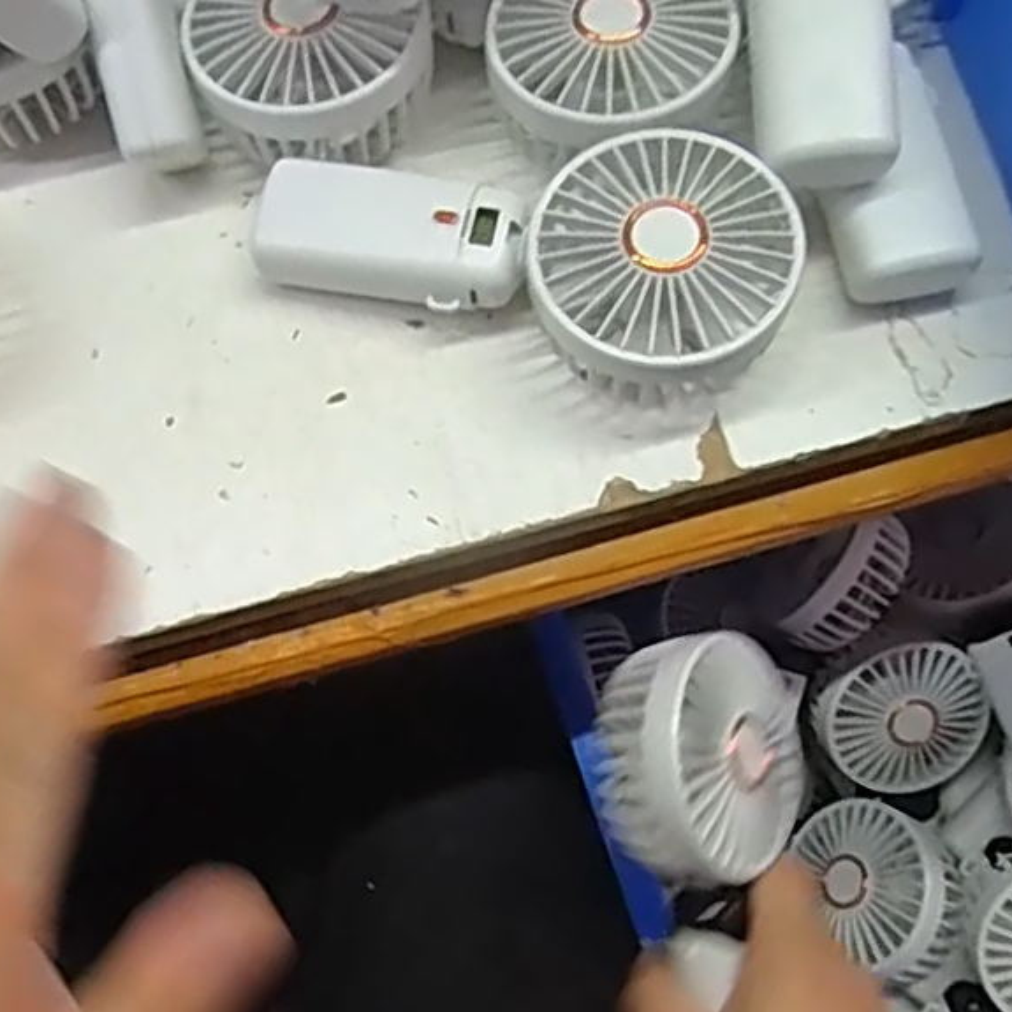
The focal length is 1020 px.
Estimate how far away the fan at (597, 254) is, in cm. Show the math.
Edges: (272, 168), (777, 331)
Actual size ≈ 18.2 cm
Apparent size = √((777 - 272)² + (331 - 168)²) = 531 px
Depth = focal length · actual size / apparent size = 1020 · 18.2 / 531 = 35.0 cm
